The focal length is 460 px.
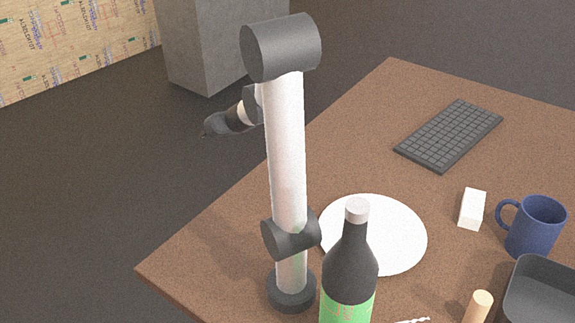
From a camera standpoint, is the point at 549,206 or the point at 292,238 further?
the point at 549,206

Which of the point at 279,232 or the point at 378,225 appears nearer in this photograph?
the point at 279,232

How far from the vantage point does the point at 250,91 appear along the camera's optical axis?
0.742 m

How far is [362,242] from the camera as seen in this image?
0.572 m

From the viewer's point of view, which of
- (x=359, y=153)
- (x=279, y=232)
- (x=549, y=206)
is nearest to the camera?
(x=279, y=232)

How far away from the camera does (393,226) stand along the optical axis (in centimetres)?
91.6

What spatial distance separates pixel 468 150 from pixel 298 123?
2.175 feet

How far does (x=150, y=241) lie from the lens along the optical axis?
6.820 feet

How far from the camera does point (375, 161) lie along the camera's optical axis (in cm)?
107.6

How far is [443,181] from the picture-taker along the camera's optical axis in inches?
40.26

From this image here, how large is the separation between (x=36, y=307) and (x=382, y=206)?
5.082 feet

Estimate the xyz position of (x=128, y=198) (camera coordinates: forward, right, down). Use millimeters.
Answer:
(2292, -785, 182)

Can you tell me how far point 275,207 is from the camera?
0.651m

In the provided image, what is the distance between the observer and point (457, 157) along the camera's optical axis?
1061mm

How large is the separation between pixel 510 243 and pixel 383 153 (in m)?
0.350

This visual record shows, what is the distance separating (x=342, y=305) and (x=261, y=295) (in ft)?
0.731

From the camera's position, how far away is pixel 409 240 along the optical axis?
882mm

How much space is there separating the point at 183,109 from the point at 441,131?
6.721 feet

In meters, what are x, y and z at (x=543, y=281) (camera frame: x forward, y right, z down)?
(0.809, 0.447, 0.209)

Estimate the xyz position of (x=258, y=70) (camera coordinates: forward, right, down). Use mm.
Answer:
(511, -31, -100)

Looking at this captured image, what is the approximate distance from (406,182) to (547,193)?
29.4 cm

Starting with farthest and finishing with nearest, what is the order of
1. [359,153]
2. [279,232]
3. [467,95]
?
[467,95]
[359,153]
[279,232]

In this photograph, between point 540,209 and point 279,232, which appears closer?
point 279,232
